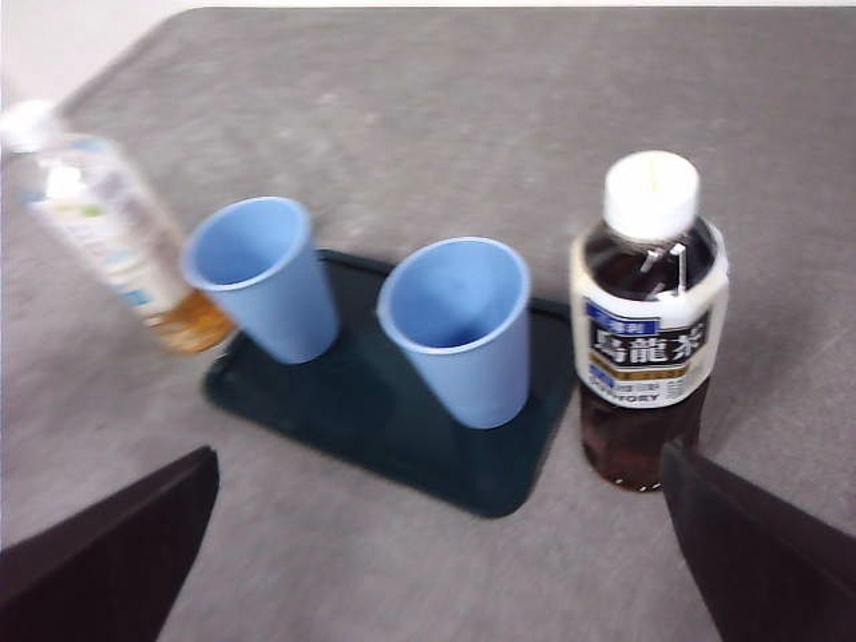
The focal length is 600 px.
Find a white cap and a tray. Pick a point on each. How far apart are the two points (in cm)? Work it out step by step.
White cap: at (652, 186), depth ≈ 21.5 cm
Tray: at (355, 404), depth ≈ 42.5 cm
Difference in the image plane ≈ 17.2 cm
Depth difference = 42.5 - 21.5 = 21.0 cm
Straight-line distance = sqrt(difference in the image plane^2 + depth difference^2) = sqrt(17.2^2 + 21.0^2) = 27.1 cm
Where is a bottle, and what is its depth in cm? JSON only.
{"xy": [649, 268], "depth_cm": 22.6}
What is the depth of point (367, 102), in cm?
66.1
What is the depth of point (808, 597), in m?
0.080
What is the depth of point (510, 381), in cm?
35.2
